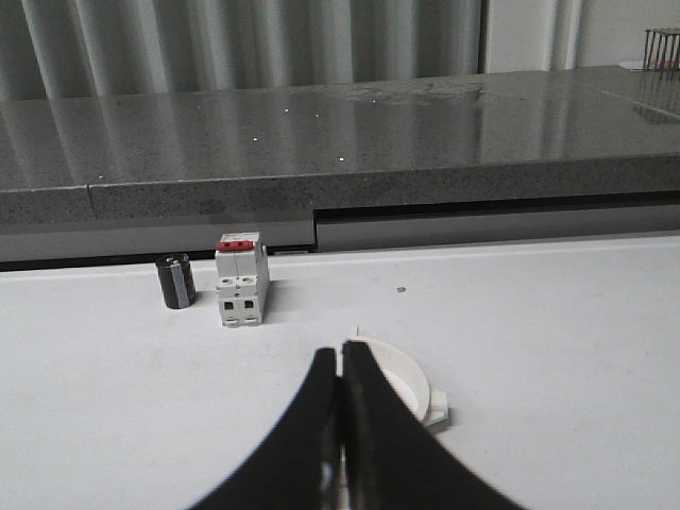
In terms of distance to the camera, which is greater: the dark cylinder at (174, 282) or pixel (381, 441)?
Answer:
the dark cylinder at (174, 282)
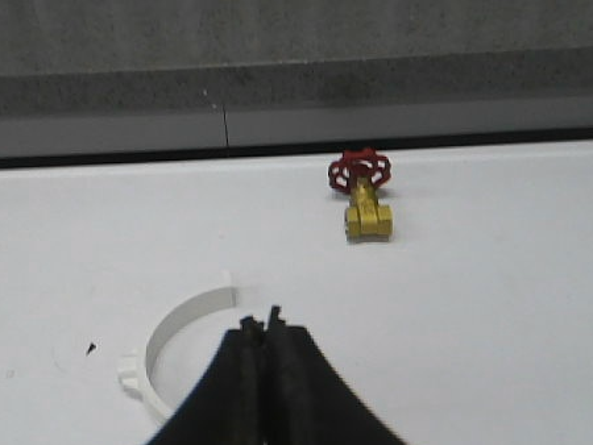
In terms of distance to the camera, which is greater: pixel (74, 233) or pixel (162, 431)?
Answer:
pixel (74, 233)
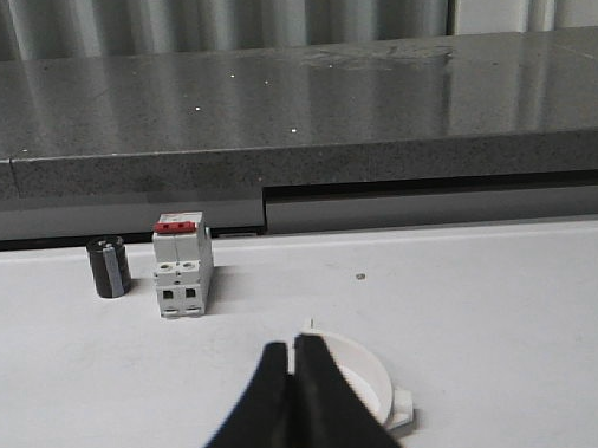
In terms of distance to the camera, which is greater: the dark cylinder at (109, 267) or pixel (511, 348)?
Answer:
the dark cylinder at (109, 267)
